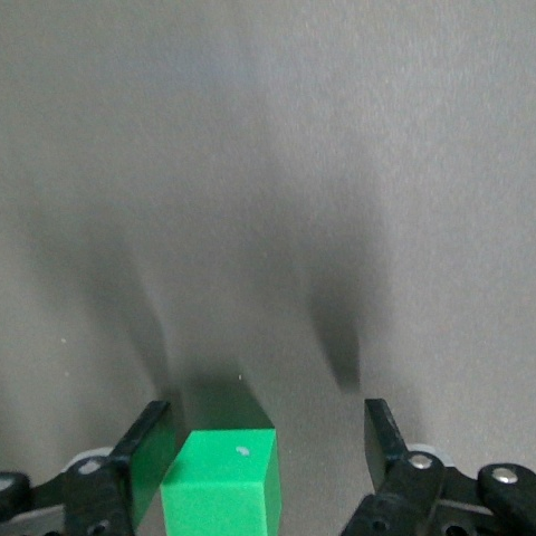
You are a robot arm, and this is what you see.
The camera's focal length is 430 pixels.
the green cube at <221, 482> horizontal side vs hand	Left
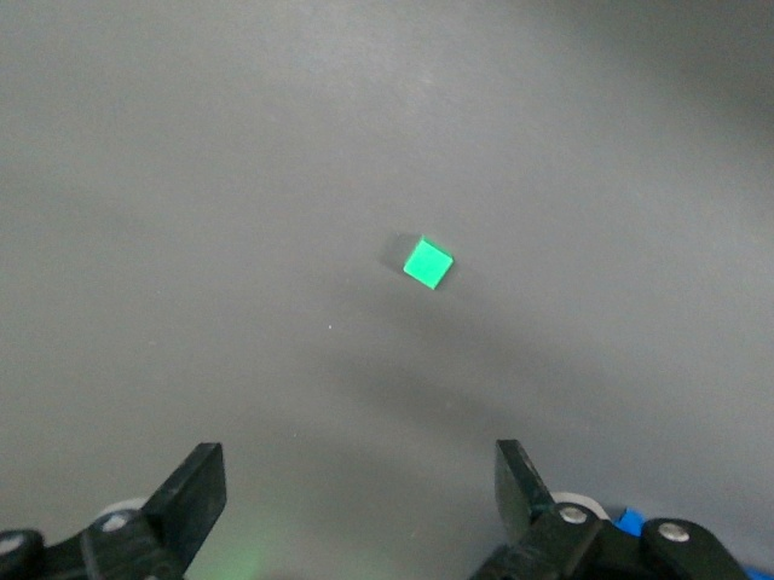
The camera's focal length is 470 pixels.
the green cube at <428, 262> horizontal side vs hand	Right
